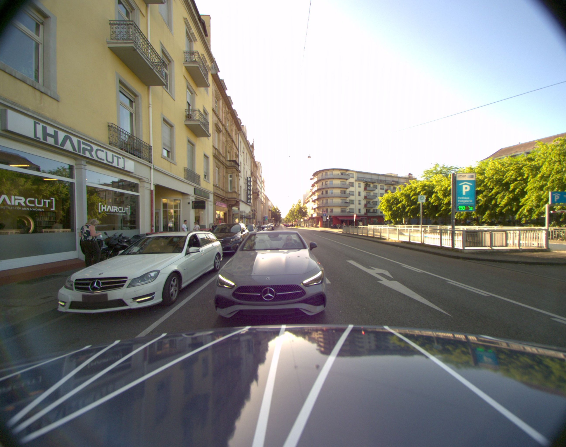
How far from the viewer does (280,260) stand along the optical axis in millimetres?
3910

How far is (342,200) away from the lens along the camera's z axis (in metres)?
52.8

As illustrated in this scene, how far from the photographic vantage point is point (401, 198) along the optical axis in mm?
29524

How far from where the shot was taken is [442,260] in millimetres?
8963

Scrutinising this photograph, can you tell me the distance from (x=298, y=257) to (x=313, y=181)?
66202mm

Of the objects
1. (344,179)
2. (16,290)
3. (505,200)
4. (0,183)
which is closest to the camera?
(16,290)

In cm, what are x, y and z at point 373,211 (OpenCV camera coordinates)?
(2935, -469, 6545)

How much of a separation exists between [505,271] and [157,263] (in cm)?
1087

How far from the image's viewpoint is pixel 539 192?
14944mm

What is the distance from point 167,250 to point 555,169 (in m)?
22.3

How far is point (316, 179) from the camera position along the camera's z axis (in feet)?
210

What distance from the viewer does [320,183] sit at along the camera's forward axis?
210ft

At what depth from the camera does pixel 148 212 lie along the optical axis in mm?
9943

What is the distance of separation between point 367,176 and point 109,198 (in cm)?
6828

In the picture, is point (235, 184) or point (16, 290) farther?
point (235, 184)

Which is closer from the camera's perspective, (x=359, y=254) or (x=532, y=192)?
(x=359, y=254)

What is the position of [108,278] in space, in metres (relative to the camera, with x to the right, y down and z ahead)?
(-3.09, 0.93, 3.51)

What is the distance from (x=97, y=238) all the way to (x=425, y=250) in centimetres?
1470

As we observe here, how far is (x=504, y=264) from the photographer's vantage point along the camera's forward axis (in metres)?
7.59

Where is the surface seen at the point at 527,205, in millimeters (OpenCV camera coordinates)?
(18096, -1517, 14793)

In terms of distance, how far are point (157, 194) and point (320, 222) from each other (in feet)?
183

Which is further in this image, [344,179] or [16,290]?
[344,179]

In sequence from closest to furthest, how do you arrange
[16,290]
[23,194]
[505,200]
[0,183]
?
[16,290]
[0,183]
[23,194]
[505,200]
